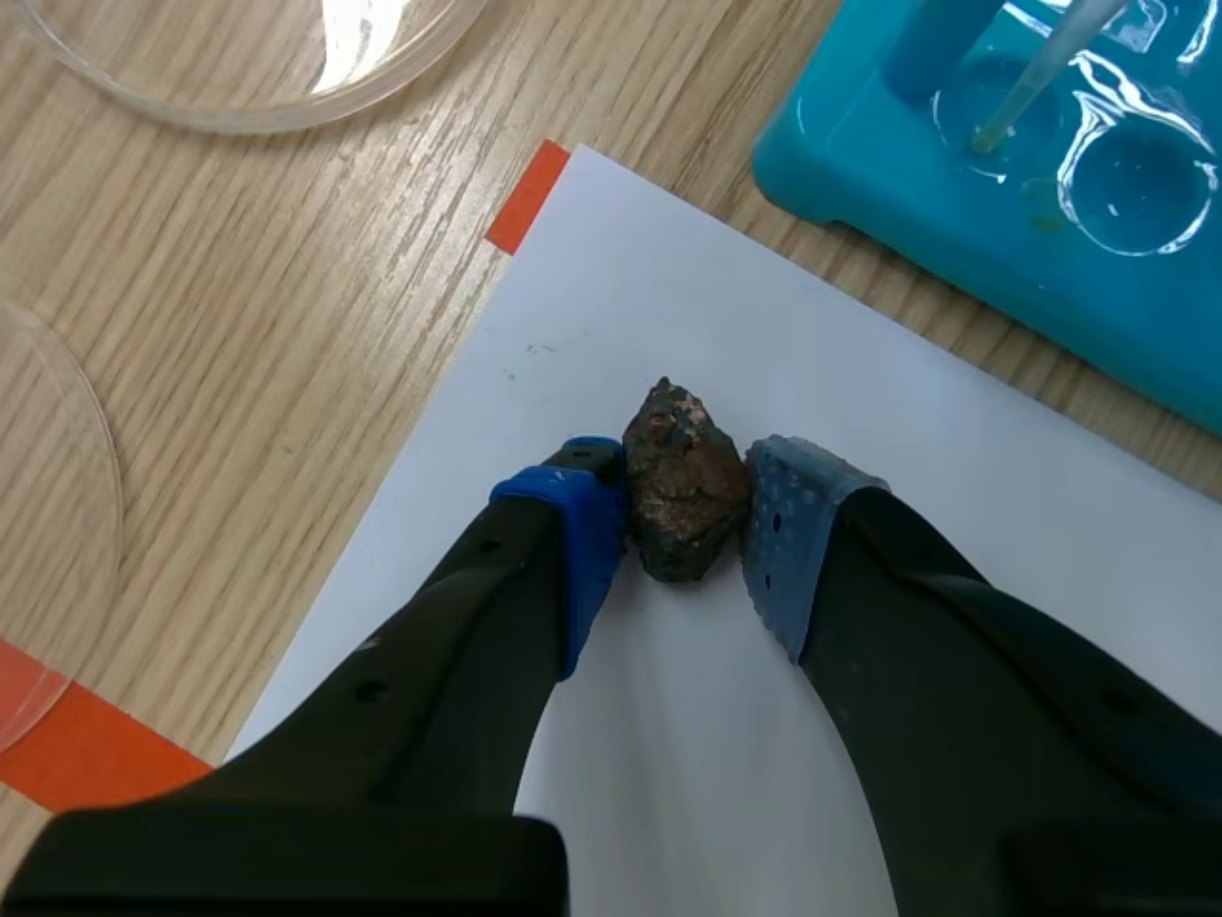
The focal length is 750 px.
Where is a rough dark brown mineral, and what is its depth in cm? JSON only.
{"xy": [690, 482], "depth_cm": 12.0}
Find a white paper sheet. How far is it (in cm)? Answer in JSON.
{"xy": [690, 768], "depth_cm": 11.6}
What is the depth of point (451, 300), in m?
0.120
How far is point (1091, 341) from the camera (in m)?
0.108
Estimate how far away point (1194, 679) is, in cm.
11.4
